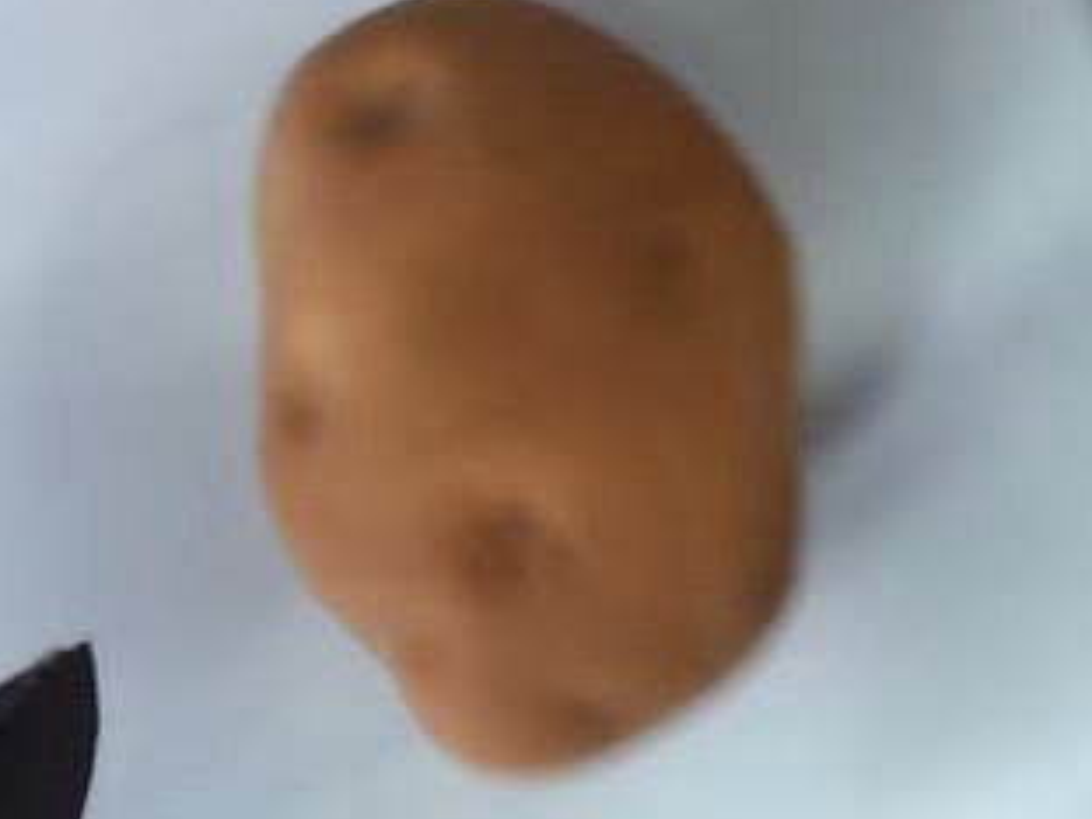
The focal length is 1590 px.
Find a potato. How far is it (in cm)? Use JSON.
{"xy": [526, 292], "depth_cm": 15.6}
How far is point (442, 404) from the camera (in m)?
0.156
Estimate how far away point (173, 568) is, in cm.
22.9
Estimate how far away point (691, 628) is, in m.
0.164
